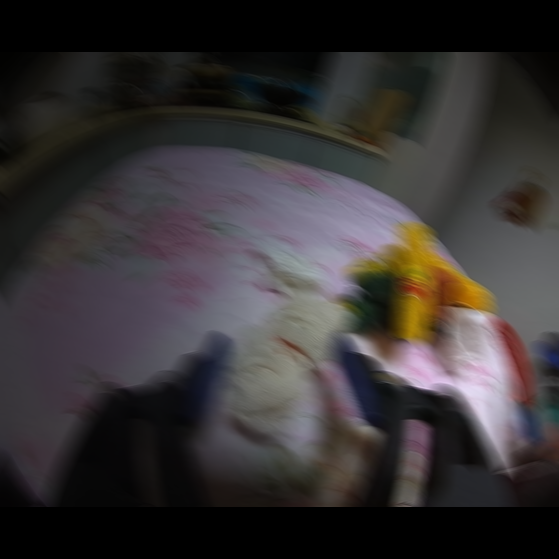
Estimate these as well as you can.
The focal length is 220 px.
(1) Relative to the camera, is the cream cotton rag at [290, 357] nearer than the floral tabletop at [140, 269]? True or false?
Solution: True.
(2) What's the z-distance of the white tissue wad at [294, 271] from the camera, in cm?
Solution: 16.3
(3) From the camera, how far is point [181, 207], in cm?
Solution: 21.4
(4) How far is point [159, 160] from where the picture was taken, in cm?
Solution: 29.3
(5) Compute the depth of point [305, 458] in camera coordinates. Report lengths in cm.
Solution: 8.8
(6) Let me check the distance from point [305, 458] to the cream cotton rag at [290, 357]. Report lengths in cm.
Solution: 6.1
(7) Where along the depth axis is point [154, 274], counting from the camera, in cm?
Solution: 14.9
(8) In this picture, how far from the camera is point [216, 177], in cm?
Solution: 28.9
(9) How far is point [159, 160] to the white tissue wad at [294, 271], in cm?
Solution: 33.2
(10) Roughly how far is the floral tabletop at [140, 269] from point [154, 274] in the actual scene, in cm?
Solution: 1.6
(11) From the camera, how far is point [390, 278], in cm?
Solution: 13.4
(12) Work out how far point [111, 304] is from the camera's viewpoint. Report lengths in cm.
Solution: 12.1
